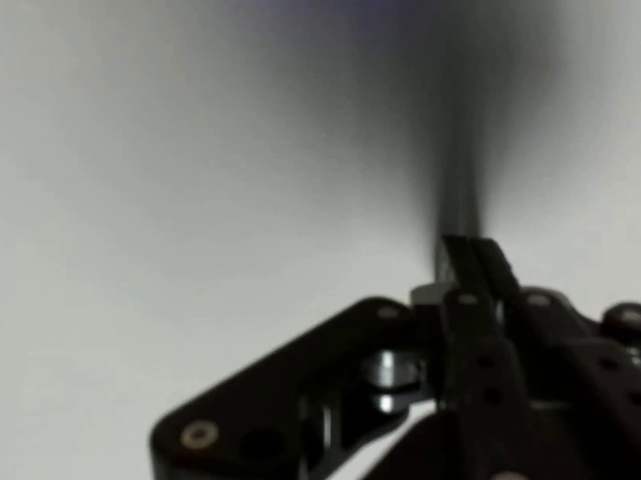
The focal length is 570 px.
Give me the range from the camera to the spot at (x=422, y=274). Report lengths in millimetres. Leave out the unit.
205
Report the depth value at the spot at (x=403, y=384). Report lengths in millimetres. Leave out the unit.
124
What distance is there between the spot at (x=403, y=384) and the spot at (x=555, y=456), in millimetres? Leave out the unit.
43
